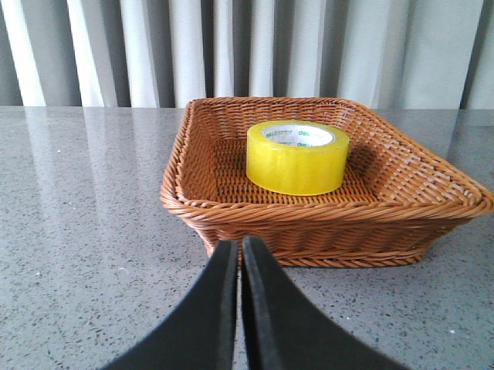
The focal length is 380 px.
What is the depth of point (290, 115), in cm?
55.2
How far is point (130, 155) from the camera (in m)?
0.517
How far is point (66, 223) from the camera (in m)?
0.359
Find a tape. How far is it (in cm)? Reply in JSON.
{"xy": [296, 157], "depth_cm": 37.4}
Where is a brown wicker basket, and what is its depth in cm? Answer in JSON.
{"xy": [402, 196], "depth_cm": 36.1}
